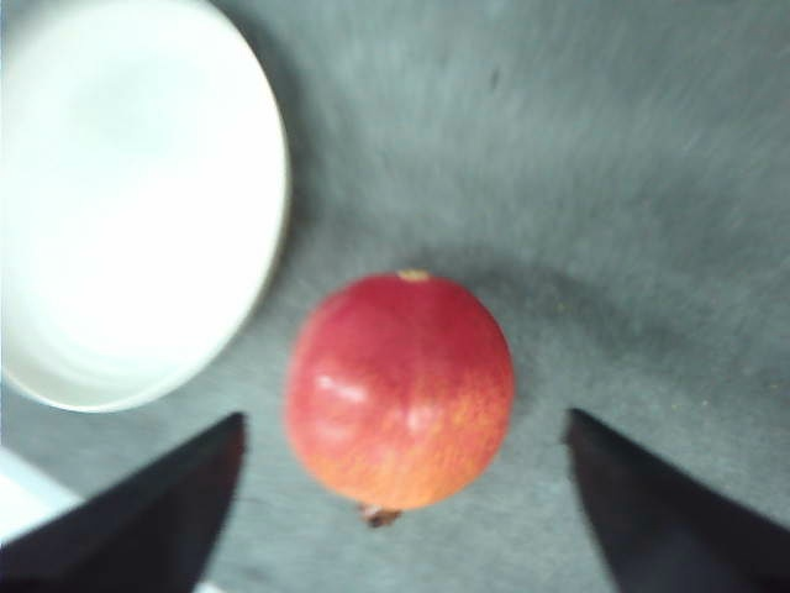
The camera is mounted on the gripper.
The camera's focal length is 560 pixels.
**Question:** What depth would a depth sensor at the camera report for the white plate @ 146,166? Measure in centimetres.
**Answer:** 27.6 cm.

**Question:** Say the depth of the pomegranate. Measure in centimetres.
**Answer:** 15.6 cm.

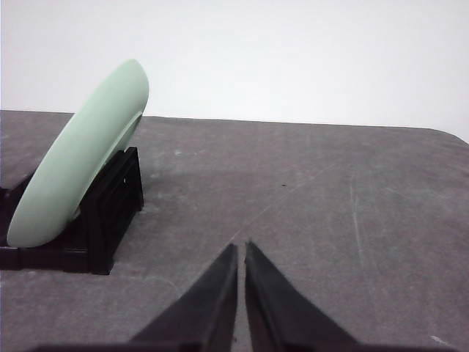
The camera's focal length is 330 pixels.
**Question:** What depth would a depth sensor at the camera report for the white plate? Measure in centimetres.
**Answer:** 23.9 cm.

